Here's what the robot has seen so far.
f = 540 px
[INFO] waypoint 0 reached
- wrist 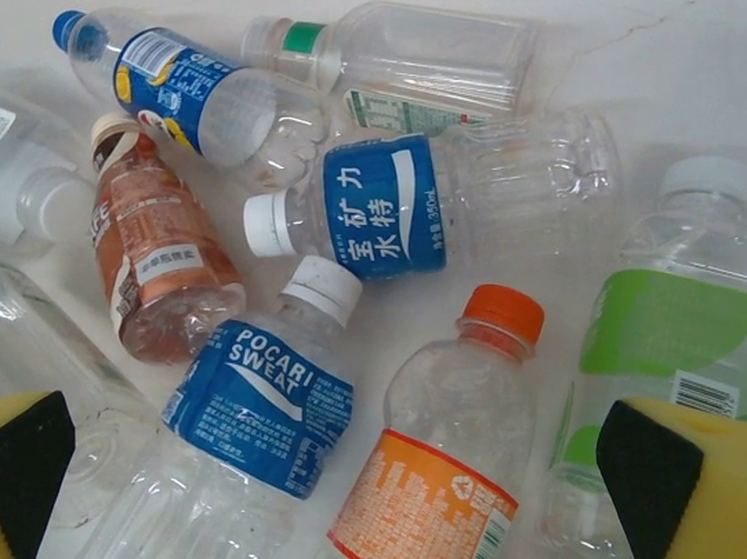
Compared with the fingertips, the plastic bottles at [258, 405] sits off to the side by 1.0 inches left.
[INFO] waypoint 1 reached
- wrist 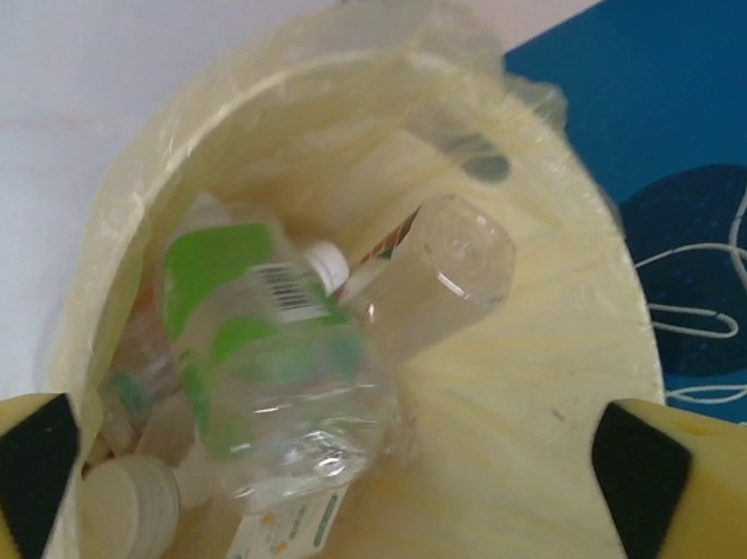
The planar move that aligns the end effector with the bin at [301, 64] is 0.4 inches left and 1.6 inches up.
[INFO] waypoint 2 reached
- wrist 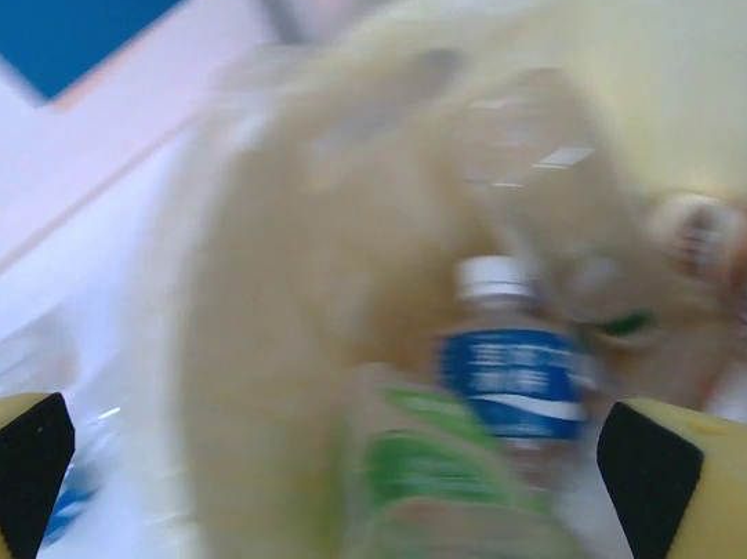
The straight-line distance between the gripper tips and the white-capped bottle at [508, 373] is 6.6 inches.
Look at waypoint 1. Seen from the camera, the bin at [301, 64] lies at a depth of 6.9 inches.
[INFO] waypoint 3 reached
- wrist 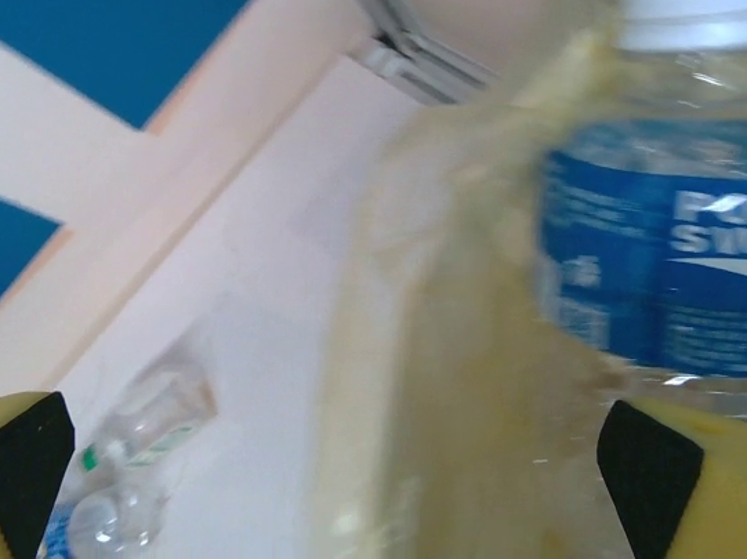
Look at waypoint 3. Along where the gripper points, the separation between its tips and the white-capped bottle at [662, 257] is 1.2 inches.
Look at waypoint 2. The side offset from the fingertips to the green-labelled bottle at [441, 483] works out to 1.2 inches right.
